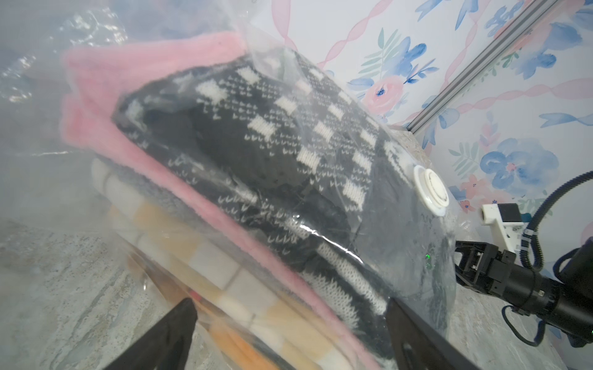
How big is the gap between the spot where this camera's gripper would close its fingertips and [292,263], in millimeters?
35

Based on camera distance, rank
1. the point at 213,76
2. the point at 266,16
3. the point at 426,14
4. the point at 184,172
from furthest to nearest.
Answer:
the point at 426,14
the point at 266,16
the point at 213,76
the point at 184,172

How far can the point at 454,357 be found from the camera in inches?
2.43

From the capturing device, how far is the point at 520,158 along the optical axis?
1.831ft

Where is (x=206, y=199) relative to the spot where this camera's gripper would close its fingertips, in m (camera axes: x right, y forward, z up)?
(-0.051, 0.028, 0.044)

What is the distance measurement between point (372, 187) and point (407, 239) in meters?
0.053

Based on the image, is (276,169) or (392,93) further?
(392,93)

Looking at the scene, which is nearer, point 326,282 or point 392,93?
point 326,282

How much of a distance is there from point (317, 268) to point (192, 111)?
0.393ft

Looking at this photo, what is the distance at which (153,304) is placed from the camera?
0.799 feet

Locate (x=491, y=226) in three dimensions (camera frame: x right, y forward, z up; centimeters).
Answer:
(34.8, 36.0, -6.2)

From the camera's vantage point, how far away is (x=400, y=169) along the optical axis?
0.685ft

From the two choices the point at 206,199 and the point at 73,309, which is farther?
the point at 73,309

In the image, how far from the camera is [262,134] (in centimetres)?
14.0

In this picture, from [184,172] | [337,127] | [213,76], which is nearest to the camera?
[184,172]

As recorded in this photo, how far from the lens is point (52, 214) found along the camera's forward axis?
0.829ft

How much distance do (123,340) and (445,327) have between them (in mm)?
324

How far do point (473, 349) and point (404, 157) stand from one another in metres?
0.420

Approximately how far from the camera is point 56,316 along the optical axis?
0.694 feet

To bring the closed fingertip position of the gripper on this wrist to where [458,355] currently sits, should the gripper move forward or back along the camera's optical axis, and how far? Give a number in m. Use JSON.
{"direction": "back", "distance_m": 0.032}

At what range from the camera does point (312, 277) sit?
132 mm

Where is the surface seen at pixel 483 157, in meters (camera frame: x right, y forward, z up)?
(0.579, 0.626, 0.088)

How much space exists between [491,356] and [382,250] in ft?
1.580

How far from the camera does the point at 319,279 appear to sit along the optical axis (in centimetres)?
13.2

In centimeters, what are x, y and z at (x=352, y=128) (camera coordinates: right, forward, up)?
(5.8, 20.1, 5.4)

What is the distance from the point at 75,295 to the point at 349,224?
299 millimetres

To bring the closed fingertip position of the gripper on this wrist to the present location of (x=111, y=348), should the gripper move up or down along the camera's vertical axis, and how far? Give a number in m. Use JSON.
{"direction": "down", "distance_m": 0.105}
